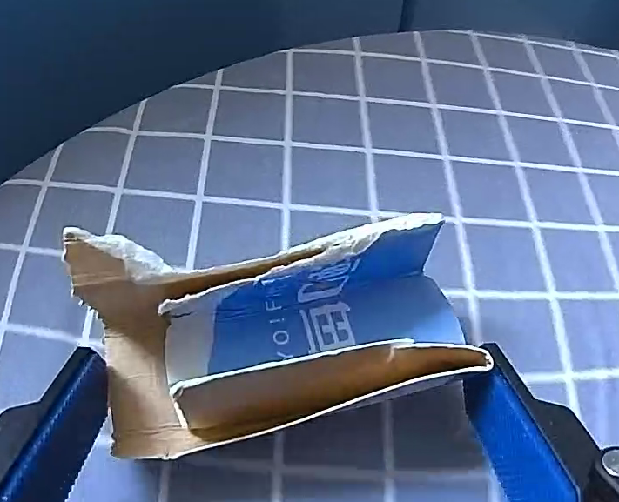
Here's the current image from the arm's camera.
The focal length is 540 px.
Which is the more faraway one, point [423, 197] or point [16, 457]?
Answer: point [423, 197]
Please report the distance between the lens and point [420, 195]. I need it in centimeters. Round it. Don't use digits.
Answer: seventeen centimetres
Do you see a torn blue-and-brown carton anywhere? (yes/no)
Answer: yes
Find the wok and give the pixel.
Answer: not in this picture
